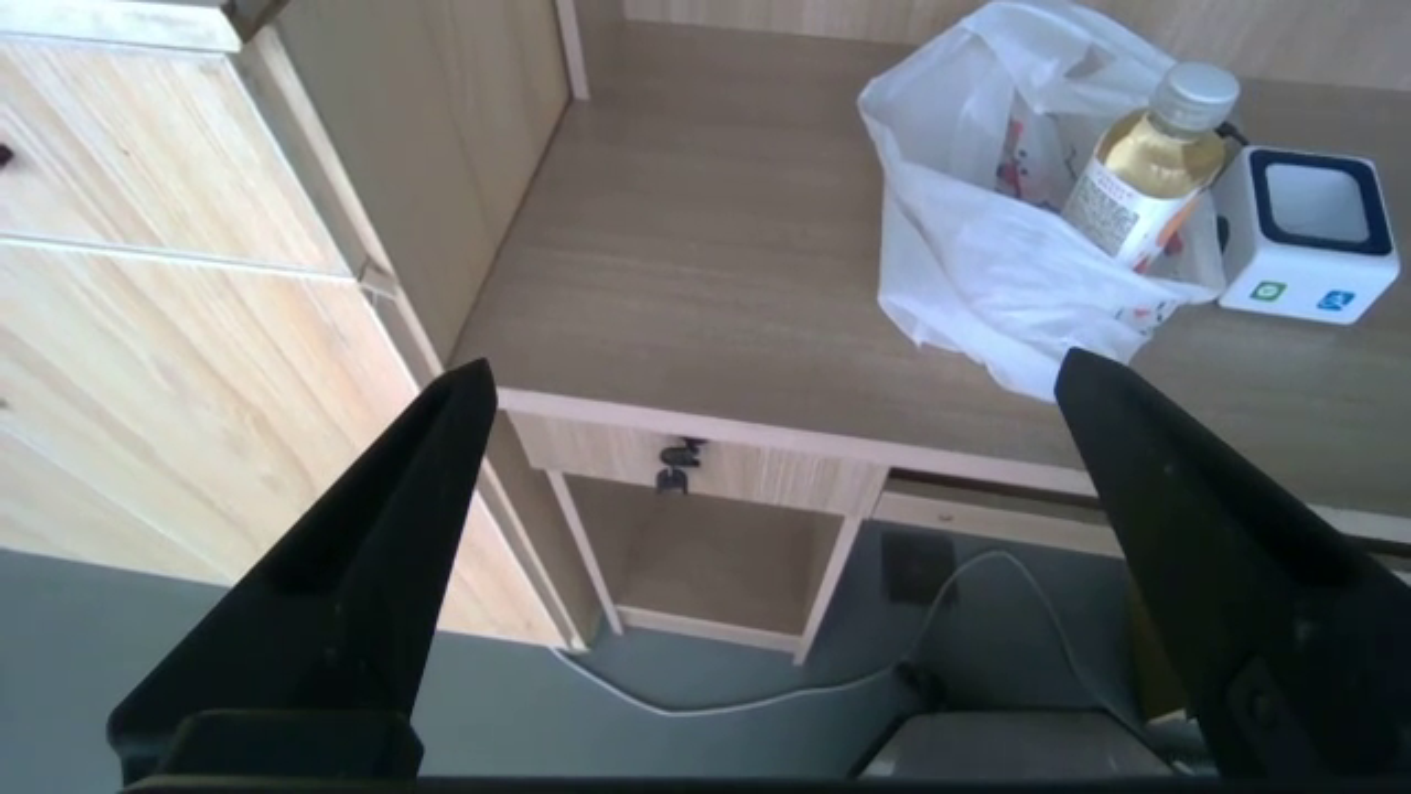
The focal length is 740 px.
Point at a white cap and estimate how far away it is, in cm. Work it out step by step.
Position in the image: (1198, 91)
Edges: (1163, 80), (1226, 112)
Size in the image = sqrt((1226 - 1163)^2 + (112 - 80)^2) = 71 px
Actual size: about 3.6 cm
Depth = focal length * actual size / size in the image = 740 * 3.6 / 71 = 37.5 cm
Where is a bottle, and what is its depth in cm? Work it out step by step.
Position in the image: (1158, 157)
Edges: (1114, 125), (1201, 188)
Size in the image = sqrt((1201 - 1114)^2 + (188 - 125)^2) = 107 px
Actual size: about 6.0 cm
Depth = focal length * actual size / size in the image = 740 * 6.0 / 107 = 41.5 cm
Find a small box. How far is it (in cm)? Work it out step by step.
Position in the image: (1306, 232)
Edges: (1296, 316), (1315, 154)
Size in the image = sqrt((1315 - 1296)^2 + (316 - 154)^2) = 163 px
Actual size: about 11.8 cm
Depth = focal length * actual size / size in the image = 740 * 11.8 / 163 = 53.6 cm
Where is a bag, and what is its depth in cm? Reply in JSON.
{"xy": [993, 111], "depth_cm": 59.2}
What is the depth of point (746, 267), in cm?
54.9
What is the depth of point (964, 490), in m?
0.55
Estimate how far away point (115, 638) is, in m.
1.08
